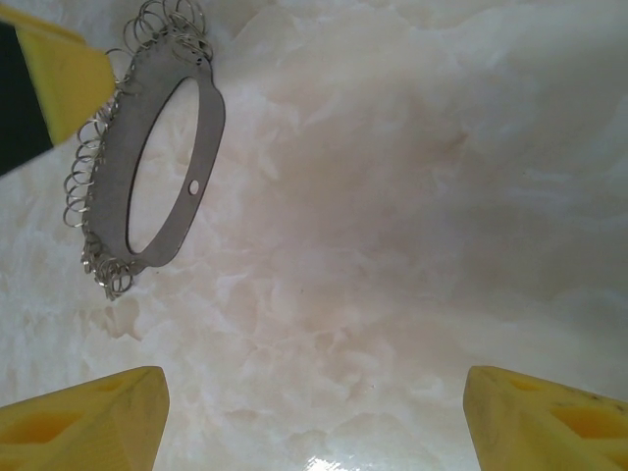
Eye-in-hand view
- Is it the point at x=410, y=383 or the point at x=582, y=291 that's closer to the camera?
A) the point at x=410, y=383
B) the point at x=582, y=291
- B)
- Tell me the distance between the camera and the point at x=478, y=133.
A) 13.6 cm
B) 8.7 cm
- A)
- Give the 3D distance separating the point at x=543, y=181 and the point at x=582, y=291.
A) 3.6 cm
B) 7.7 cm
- A)
